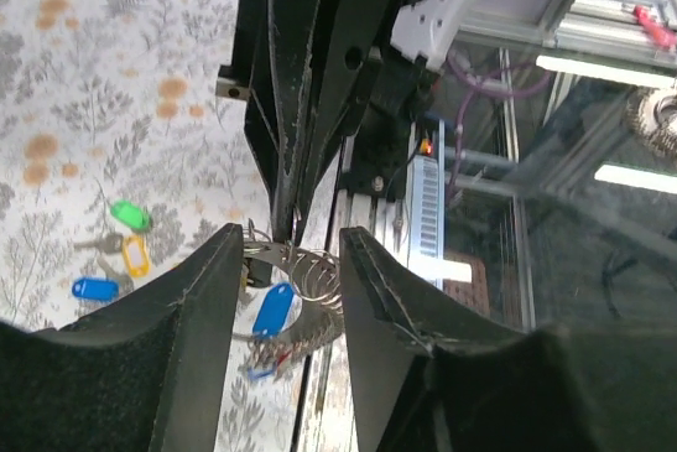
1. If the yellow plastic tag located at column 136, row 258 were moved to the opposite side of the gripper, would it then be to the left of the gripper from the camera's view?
No
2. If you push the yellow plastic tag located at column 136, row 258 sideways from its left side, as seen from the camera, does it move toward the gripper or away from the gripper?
Toward the gripper
